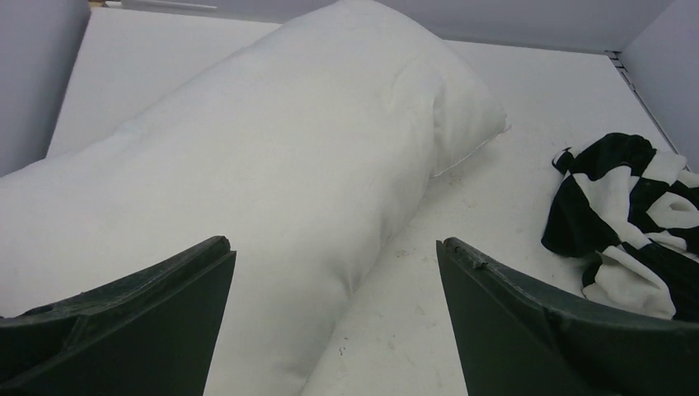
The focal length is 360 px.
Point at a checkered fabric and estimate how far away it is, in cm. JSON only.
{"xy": [625, 206], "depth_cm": 49.9}
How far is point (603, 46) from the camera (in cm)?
88.1
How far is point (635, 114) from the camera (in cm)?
75.9
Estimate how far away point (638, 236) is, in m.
0.465
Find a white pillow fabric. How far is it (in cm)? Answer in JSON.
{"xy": [283, 157], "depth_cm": 30.1}
